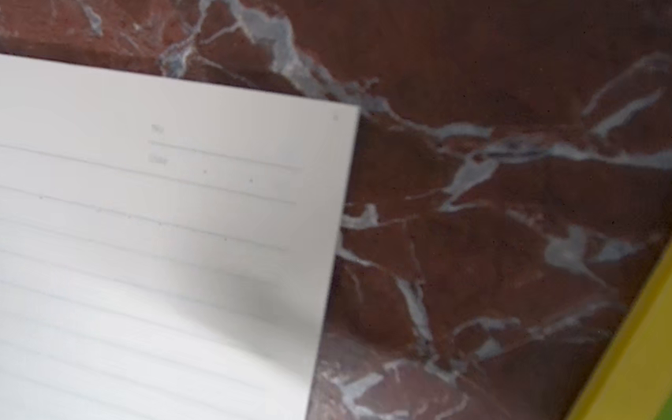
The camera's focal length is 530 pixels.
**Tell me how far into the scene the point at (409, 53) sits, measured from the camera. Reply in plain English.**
In camera coordinates, the point at (409, 53) has a depth of 11.4 cm.

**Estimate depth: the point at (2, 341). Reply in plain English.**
The range from the camera to the point at (2, 341) is 13.2 cm.

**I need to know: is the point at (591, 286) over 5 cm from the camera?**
Yep.

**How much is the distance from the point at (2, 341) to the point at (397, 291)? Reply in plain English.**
The distance from the point at (2, 341) to the point at (397, 291) is 10.5 cm.

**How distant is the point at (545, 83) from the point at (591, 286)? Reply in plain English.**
Going straight from the point at (591, 286) to the point at (545, 83) covers 3.9 cm.

